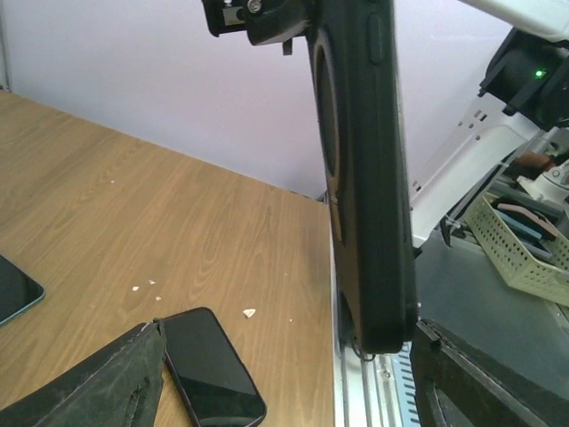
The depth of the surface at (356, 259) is 9 cm.
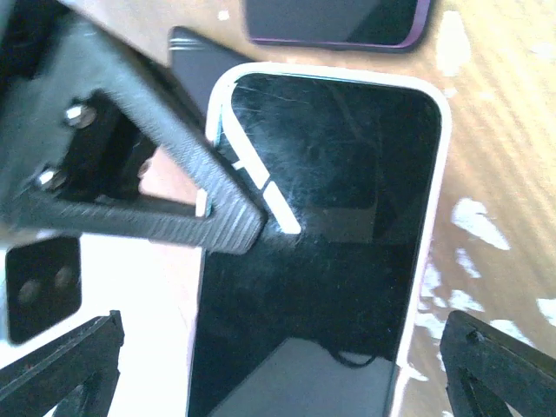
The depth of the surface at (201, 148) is 10 cm.
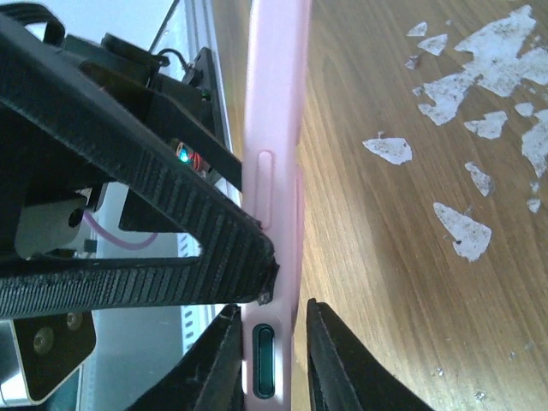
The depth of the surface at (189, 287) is 7 cm.
